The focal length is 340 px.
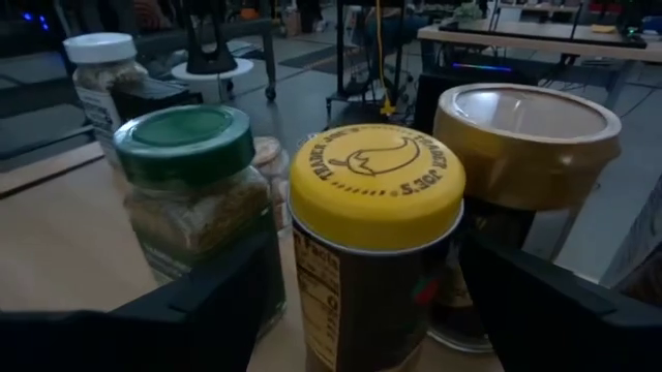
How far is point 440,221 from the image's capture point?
3.05 inches

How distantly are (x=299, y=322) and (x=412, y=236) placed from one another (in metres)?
0.115

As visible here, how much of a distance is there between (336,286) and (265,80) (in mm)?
3584

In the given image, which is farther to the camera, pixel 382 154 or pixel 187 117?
pixel 187 117

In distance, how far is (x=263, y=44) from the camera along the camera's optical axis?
9.741ft

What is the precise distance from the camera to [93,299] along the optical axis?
183 mm

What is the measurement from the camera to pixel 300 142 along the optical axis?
7.910 ft

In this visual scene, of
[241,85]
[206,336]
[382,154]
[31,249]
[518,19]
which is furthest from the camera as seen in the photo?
[241,85]

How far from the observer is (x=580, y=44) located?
165.5 cm

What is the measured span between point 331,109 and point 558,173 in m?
2.870

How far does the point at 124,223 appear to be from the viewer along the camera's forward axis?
23.7 centimetres

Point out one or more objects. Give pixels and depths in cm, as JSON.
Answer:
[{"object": "yellow-lidded jar", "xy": [374, 243], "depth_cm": 7.6}]

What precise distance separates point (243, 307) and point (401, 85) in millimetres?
2876

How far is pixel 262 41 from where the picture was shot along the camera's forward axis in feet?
9.499

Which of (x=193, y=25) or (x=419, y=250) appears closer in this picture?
(x=419, y=250)

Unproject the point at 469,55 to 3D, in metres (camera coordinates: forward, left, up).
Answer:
(2.200, -0.889, 0.872)

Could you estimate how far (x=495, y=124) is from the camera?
11.5 centimetres

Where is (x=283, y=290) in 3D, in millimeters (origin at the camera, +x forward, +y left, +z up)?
(172, 25, -53)
